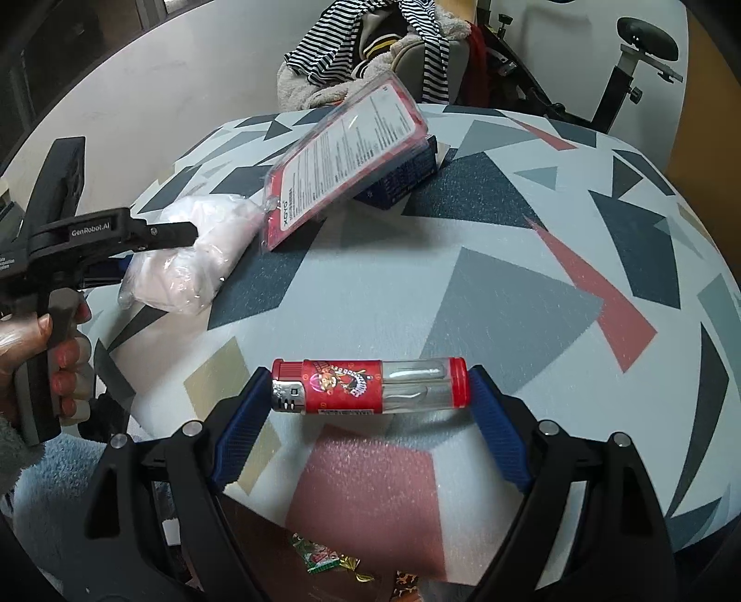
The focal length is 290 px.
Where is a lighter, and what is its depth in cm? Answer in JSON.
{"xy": [371, 385], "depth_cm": 11.0}
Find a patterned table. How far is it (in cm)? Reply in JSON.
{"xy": [510, 287], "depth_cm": 16.3}
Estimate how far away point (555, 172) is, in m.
0.239
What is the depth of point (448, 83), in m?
0.593
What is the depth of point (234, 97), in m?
0.799
